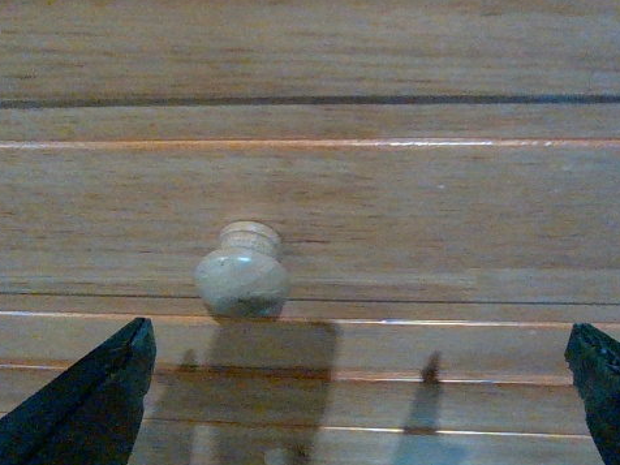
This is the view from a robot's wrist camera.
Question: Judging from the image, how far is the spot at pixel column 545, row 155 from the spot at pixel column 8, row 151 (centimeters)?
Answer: 12.3

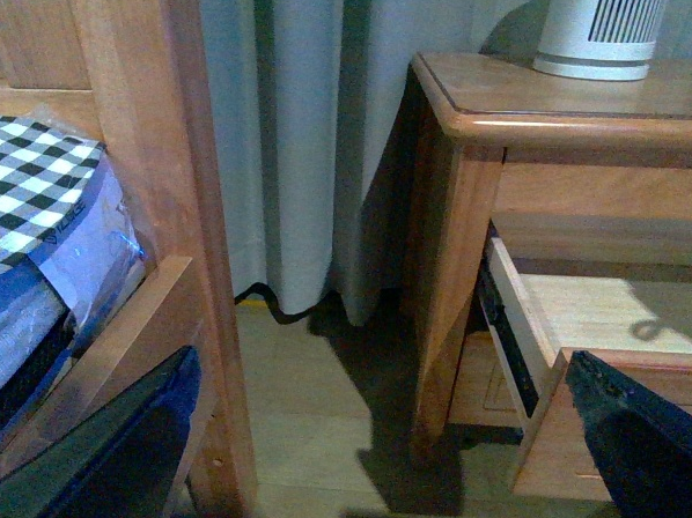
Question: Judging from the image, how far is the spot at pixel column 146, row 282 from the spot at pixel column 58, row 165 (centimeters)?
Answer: 9.4

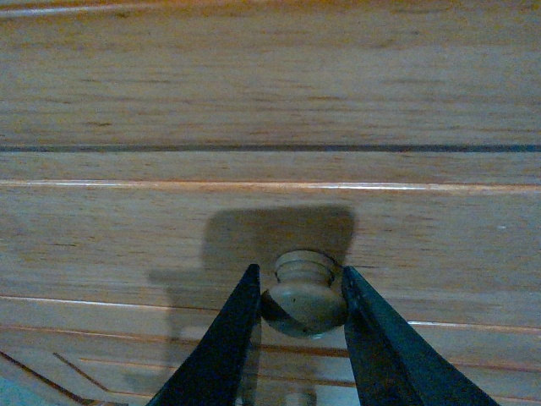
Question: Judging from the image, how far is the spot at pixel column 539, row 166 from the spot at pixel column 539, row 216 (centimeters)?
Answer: 1.6

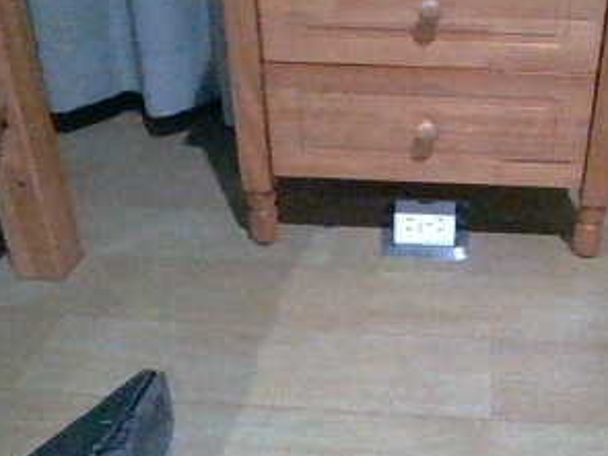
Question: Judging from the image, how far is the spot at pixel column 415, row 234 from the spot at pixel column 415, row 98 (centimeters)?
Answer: 21.2

